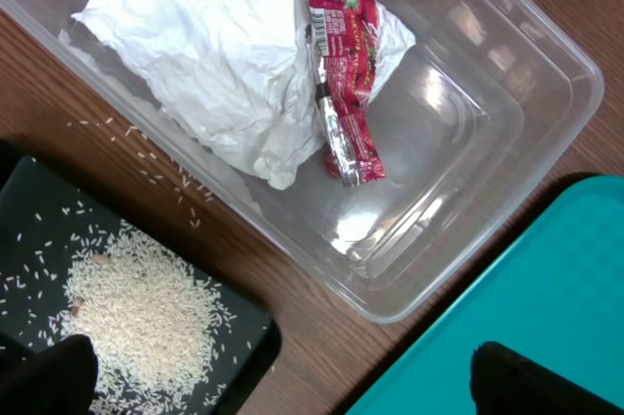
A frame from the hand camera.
Operator: Could you estimate how far the black tray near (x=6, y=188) is from the fingertips of the gripper? Report lengths in centimetres.
Robot: 32.6
Operator: How far away does the red wrapper sit from the point where this was shot? Report lengths in centimetres.
Robot: 26.6
Operator: gripper has to go right for the red wrapper? Write 1 for yes and 0 for no.
Robot: 1
